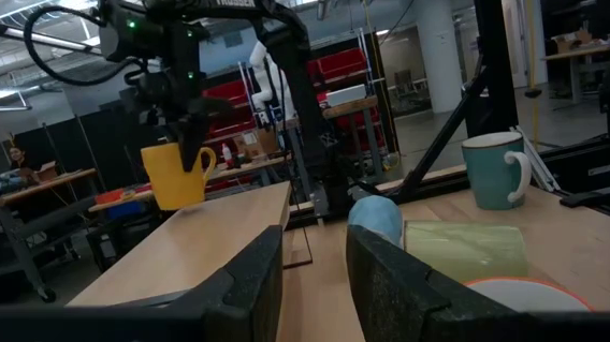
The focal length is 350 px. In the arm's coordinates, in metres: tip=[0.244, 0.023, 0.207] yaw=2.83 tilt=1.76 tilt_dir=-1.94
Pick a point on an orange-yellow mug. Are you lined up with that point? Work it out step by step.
Orange-yellow mug: at (177, 186)
Spot straight below the gripper: below the image
Error right in the image ~ -0.183 m
Error up in the image ~ 0.408 m
Image right, in the arm's axes = (cos(yaw), sin(yaw)) = (cos(2.83), sin(2.83)) = (-0.952, 0.307)
Image up, in the arm's axes = (-sin(yaw), cos(yaw)) = (-0.307, -0.952)
Move = error right * image right + error up * image up = -0.183 * (-0.952, 0.307) + 0.408 * (-0.307, -0.952) = (0.049, -0.445) m
New position = tip + move = (0.244, 0.023) + (0.049, -0.445) = (0.293, -0.422) m
Distance to move = sqrt(0.049**2 + (-0.445)**2) = 0.448 m
Lined up (within 0.02 m)? 0.448 >= 0.02, so no
